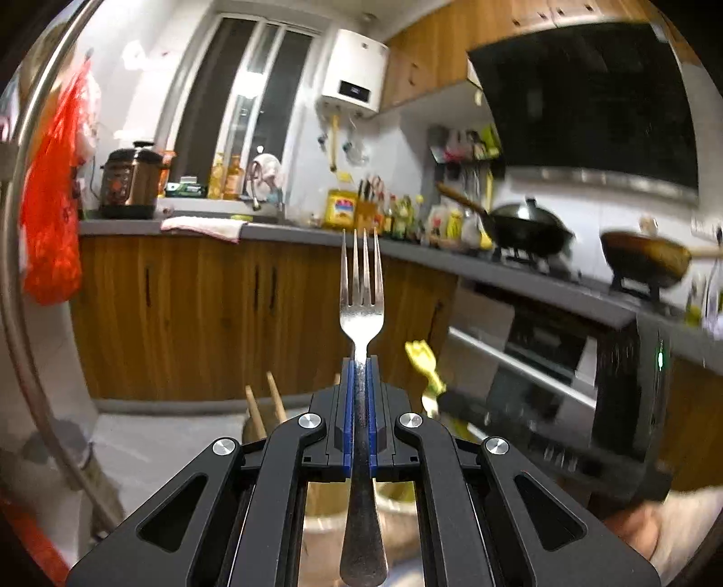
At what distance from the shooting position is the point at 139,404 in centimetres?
80.7

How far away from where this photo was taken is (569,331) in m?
0.450

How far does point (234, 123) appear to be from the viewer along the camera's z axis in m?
1.272

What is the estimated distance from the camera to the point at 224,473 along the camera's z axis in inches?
2.20

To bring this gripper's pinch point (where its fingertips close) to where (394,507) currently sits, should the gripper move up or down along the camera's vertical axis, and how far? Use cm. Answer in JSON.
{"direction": "down", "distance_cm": 12.9}

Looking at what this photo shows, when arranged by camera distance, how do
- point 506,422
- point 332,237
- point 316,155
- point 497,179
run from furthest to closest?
point 316,155 → point 497,179 → point 332,237 → point 506,422

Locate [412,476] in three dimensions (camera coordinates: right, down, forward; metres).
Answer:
(0.014, 0.051, 0.067)

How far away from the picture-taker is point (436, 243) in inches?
52.65

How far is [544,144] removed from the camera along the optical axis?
0.815 m

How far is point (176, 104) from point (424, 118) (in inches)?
57.27

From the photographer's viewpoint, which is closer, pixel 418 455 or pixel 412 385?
pixel 418 455

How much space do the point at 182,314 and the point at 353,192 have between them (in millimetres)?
1040

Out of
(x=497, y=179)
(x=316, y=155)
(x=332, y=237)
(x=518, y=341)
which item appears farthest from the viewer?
(x=316, y=155)

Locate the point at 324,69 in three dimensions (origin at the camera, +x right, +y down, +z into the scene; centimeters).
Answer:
(-22.2, -134.3, 121.2)

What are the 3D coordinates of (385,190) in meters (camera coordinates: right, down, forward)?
(0.123, -0.572, 1.403)

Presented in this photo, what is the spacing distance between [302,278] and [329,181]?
2.451 feet

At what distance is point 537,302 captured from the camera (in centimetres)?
52.8

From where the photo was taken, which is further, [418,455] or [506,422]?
[506,422]

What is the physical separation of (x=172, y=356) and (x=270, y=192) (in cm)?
87.4

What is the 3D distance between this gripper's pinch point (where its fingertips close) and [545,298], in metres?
0.503

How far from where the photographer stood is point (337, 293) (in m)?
1.120

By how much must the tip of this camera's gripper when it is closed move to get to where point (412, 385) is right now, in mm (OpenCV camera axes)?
(166, 252, 744)

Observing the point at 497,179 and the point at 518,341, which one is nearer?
the point at 518,341

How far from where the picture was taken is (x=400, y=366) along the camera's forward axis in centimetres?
93.7

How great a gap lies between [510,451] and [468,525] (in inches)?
1.13

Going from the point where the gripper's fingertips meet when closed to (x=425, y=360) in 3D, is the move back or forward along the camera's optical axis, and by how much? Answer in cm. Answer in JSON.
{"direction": "forward", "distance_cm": 7.1}

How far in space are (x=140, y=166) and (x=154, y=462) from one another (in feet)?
3.489
